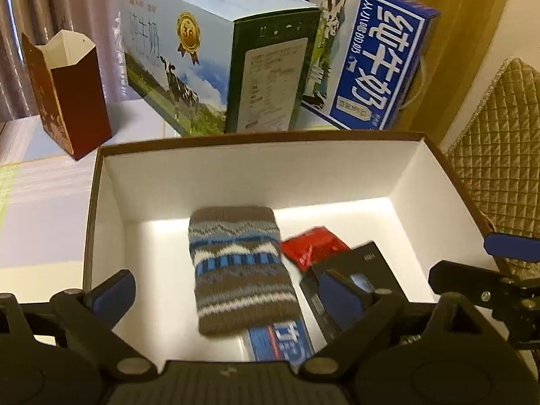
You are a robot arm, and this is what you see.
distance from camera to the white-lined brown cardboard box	32 cm.
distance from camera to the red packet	31 cm.
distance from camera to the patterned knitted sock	27 cm.
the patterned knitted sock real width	8 cm.
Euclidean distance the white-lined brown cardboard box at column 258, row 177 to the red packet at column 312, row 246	9 cm.
